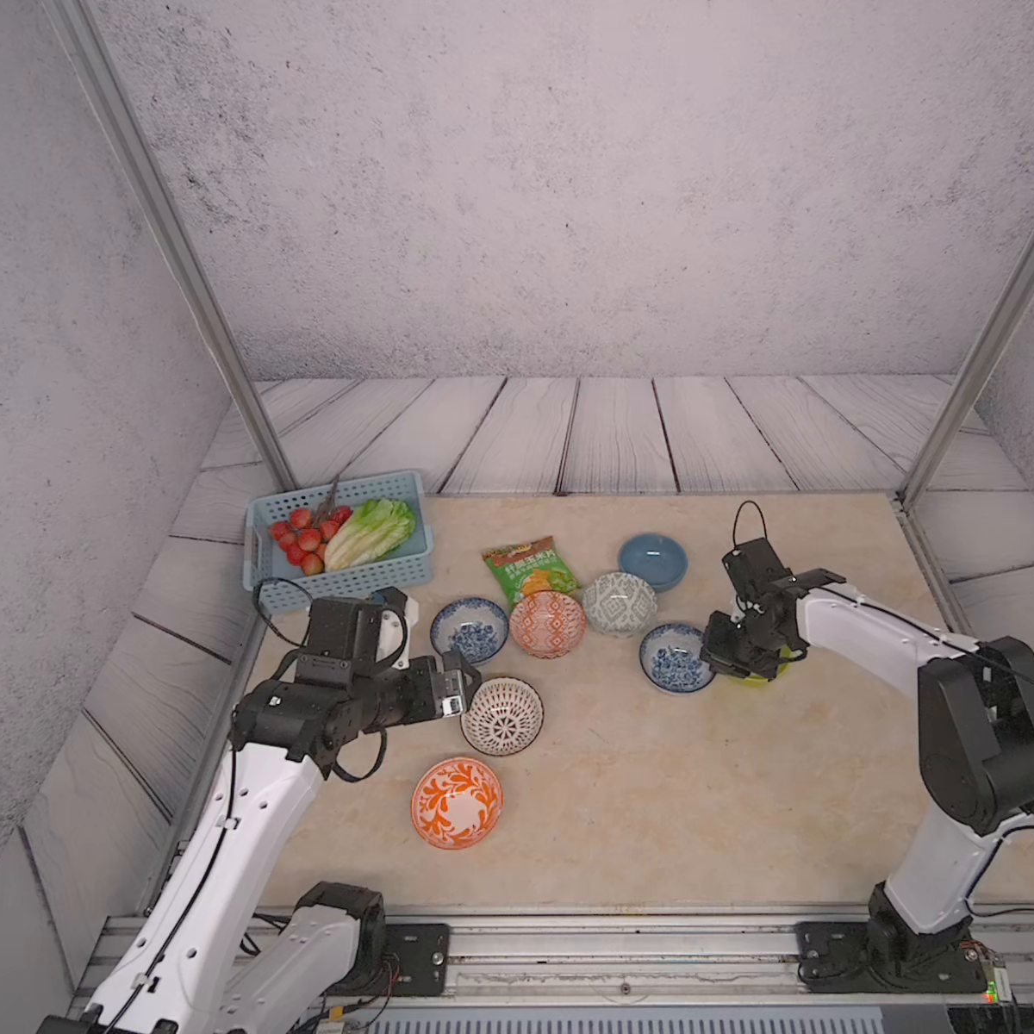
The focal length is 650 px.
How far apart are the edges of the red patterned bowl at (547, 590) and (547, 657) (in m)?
0.104
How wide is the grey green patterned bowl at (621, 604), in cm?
12.1
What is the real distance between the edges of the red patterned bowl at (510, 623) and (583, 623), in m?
0.115
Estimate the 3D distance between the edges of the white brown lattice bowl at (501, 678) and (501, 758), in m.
0.109
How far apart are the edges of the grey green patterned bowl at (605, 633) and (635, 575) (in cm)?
10.6
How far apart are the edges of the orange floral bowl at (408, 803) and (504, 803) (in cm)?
12.1
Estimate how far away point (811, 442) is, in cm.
118.4
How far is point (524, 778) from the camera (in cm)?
89.2
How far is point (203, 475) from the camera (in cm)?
98.4
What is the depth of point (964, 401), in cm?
108.2
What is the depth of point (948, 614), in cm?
109.1
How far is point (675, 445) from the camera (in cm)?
119.3
